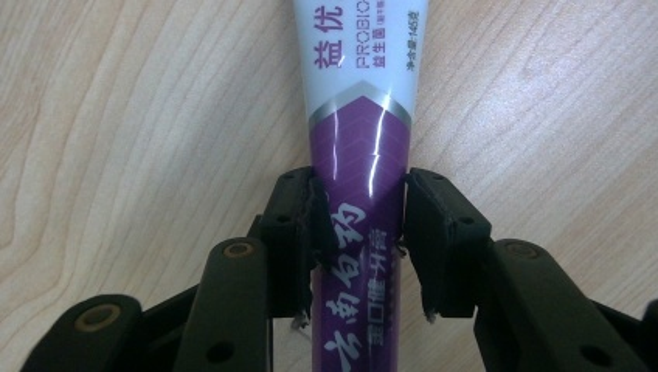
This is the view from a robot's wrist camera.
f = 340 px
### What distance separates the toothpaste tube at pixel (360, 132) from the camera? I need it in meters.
0.083

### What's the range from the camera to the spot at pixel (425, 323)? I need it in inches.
5.1

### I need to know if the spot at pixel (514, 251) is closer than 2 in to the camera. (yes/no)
no

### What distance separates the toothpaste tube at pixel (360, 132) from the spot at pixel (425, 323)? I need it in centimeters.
8.5

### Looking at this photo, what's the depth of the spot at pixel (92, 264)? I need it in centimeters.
13.6

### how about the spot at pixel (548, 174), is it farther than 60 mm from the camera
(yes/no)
yes

